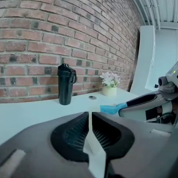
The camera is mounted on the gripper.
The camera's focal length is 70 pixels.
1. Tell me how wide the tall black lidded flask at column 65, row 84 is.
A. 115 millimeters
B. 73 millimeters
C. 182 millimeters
B
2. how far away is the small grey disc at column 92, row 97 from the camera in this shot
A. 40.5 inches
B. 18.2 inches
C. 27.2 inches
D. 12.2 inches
B
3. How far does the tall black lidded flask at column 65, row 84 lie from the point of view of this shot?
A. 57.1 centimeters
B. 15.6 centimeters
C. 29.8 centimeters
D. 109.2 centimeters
C
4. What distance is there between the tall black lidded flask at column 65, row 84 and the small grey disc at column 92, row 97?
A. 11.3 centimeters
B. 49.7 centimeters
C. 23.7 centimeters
C
